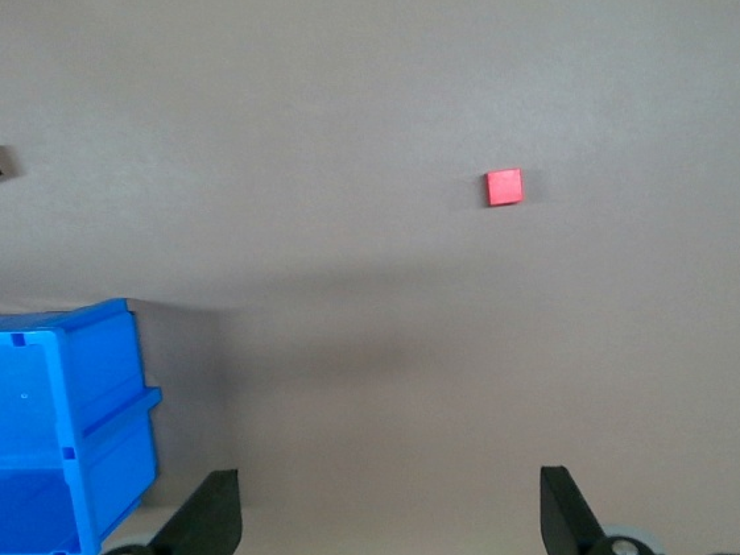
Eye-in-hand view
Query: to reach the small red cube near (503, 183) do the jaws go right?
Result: yep
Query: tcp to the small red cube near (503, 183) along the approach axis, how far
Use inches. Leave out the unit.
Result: 15.4
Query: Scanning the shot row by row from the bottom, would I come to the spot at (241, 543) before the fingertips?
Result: yep
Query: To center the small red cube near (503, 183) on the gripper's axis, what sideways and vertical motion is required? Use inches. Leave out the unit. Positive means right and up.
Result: 3.8, 5.1
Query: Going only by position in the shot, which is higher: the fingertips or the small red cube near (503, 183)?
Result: the small red cube near (503, 183)
